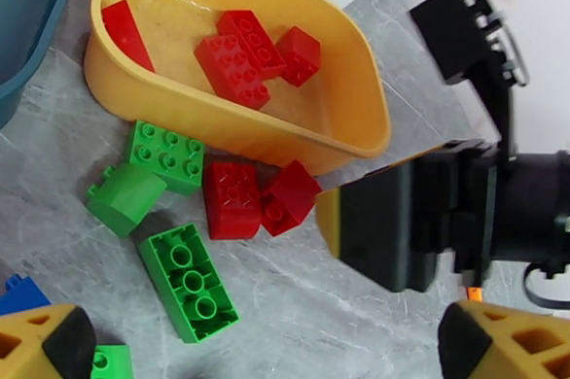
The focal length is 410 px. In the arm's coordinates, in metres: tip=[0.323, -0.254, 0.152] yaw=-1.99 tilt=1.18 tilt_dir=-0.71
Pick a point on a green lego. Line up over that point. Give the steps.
Green lego: at (176, 257)
Going straight down, the gripper lands at: (127, 346)
Offset right in the picture ≈ 0.025 m
Offset up in the picture ≈ 0.057 m
Picture right, in the arm's axes = (cos(yaw), sin(yaw)) = (cos(-1.99), sin(-1.99)) = (-0.407, -0.913)
Picture up, in the arm's axes = (-sin(yaw), cos(yaw)) = (0.913, -0.407)
Move = offset right × picture right + offset up × picture up = 0.025 × (-0.407, -0.913) + 0.057 × (0.913, -0.407) = (0.042, -0.046) m
Target = tip + move = (0.323, -0.254) + (0.042, -0.046) = (0.365, -0.300) m
Length of the move = √(0.042² + (-0.046)²) = 0.062 m
Already lined up (within 0.02 m)? 0.062 ≥ 0.02, so no
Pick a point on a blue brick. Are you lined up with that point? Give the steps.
Blue brick: at (21, 295)
Going straight down, the gripper lands at: (127, 346)
Offset right in the picture ≈ -0.059 m
Offset up in the picture ≈ 0.011 m
Picture right, in the arm's axes = (cos(yaw), sin(yaw)) = (cos(-1.99), sin(-1.99)) = (-0.407, -0.913)
Picture up, in the arm's axes = (-sin(yaw), cos(yaw)) = (0.913, -0.407)
Move = offset right × picture right + offset up × picture up = -0.059 × (-0.407, -0.913) + 0.011 × (0.913, -0.407) = (0.034, 0.049) m
Target = tip + move = (0.323, -0.254) + (0.034, 0.049) = (0.357, -0.205) m
Length of the move = √(0.034² + 0.049²) = 0.060 m
Lined up (within 0.02 m)? 0.060 ≥ 0.02, so no
